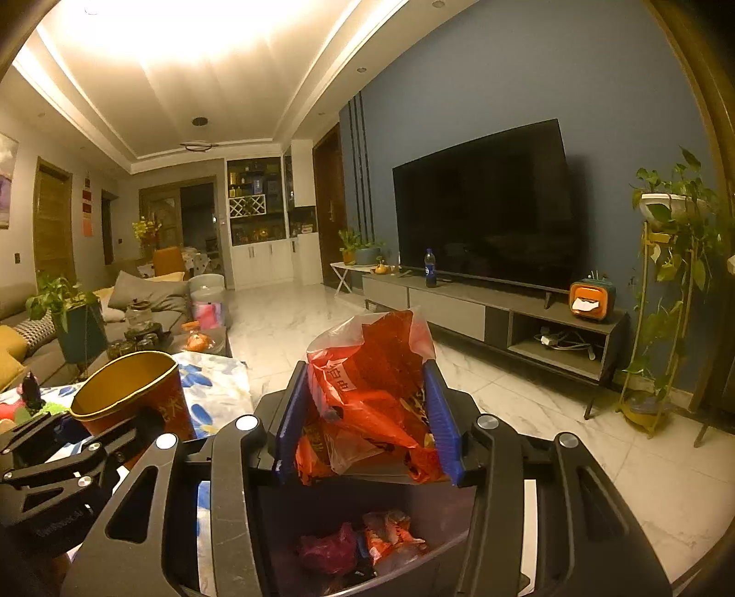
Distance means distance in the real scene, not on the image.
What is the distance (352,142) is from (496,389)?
9.776 ft

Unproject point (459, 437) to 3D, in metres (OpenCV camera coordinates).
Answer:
(0.025, 0.037, 0.068)

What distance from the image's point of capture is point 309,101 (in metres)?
2.891

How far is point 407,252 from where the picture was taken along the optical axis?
7.218ft

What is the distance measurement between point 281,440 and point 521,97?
6.021ft

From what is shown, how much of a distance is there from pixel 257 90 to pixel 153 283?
2504mm

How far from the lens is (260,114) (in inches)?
124.38

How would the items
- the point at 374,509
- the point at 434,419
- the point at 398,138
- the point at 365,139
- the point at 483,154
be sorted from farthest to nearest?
the point at 365,139, the point at 398,138, the point at 483,154, the point at 374,509, the point at 434,419

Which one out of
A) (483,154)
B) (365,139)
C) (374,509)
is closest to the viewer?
(374,509)

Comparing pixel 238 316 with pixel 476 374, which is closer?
pixel 476 374

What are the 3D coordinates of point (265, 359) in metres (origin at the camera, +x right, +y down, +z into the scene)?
(-0.684, 0.395, 1.809)

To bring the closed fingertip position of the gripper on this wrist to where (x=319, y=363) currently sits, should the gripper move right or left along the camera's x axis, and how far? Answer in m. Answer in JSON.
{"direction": "left", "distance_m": 0.020}

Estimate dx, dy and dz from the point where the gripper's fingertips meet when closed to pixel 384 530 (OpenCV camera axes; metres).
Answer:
(0.024, 0.299, 0.186)

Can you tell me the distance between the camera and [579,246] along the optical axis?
1115 mm

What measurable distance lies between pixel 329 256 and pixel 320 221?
2.049 ft

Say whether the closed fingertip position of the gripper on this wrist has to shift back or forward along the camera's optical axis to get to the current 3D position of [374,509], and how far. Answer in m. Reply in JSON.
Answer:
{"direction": "forward", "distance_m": 0.226}

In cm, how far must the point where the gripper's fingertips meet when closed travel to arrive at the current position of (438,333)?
189.0

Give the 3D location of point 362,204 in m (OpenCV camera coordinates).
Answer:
(-0.054, -1.077, 3.048)

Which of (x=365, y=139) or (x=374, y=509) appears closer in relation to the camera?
(x=374, y=509)

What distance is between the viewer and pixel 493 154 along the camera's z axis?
1.272 m

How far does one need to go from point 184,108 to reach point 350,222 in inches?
106.05

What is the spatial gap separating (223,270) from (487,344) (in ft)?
15.123

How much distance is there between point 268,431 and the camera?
0.073 meters

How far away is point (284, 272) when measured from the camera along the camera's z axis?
16.234 feet

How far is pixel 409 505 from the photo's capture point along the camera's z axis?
13.47 inches

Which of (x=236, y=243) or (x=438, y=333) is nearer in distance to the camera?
(x=438, y=333)

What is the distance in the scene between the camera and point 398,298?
198.4 cm
